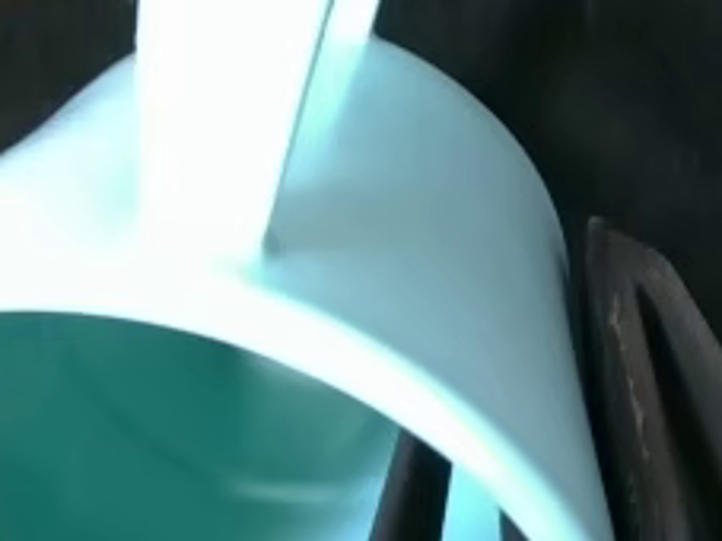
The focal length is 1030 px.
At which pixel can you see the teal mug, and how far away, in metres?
[77,472], 0.143 metres

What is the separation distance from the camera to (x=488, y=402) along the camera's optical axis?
7.3 centimetres

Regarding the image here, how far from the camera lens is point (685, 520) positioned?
0.266 ft

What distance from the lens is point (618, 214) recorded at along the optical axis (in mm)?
155

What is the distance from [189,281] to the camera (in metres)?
0.07

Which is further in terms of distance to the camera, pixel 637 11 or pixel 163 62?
pixel 637 11

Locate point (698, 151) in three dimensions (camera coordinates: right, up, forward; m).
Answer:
(0.051, 0.018, 0.151)

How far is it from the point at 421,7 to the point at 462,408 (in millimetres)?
99

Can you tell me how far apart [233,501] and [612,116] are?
82mm

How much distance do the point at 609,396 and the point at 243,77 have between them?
0.153 feet

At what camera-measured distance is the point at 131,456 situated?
151mm

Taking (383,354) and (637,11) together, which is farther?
(637,11)

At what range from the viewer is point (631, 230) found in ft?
0.51

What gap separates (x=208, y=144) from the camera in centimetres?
7.0

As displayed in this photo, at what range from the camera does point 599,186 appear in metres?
0.15

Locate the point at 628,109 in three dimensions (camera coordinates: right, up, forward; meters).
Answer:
(0.041, 0.024, 0.153)

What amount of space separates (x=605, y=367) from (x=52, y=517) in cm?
7.8
